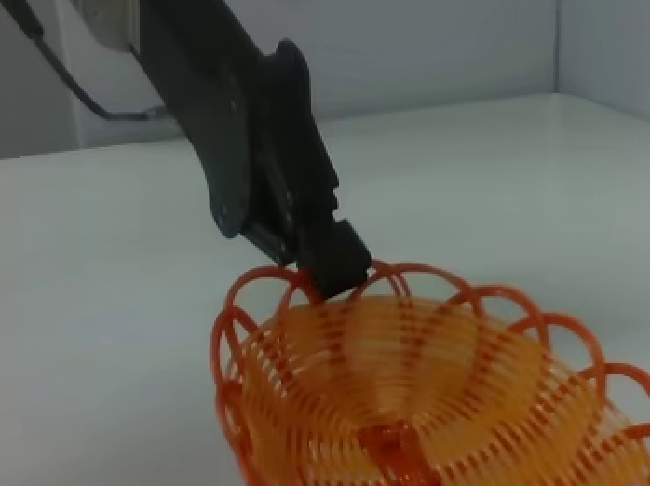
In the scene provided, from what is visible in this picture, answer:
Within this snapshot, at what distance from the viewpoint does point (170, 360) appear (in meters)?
0.476

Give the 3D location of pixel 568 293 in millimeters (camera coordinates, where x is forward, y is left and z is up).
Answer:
(523, -114, -24)

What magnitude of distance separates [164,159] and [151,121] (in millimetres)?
75

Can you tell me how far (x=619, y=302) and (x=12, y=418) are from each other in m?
0.265

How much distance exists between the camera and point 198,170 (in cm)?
76.2

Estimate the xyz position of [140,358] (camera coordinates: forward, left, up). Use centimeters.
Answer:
(48.0, 7.7, -4.9)

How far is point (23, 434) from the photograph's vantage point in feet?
1.387

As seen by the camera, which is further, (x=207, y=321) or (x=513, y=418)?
(x=207, y=321)

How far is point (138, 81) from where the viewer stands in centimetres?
85.2

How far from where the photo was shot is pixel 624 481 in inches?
12.93

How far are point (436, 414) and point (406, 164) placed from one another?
15.28 inches

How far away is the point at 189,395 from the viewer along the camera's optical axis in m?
0.445

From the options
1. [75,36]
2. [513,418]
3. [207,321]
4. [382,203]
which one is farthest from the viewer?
[75,36]

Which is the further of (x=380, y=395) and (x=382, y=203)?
(x=382, y=203)

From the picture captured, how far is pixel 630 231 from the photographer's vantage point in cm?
59.8

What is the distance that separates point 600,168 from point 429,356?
369 mm

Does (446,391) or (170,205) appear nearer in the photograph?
(446,391)

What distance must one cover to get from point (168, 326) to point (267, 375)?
141 mm

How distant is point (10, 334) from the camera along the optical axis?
513mm

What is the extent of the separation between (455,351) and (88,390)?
15.5 centimetres

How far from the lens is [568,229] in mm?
606

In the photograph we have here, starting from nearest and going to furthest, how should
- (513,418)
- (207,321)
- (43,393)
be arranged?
(513,418), (43,393), (207,321)

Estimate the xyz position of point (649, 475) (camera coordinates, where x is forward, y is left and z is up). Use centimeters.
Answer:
(32.5, -9.5, -6.8)
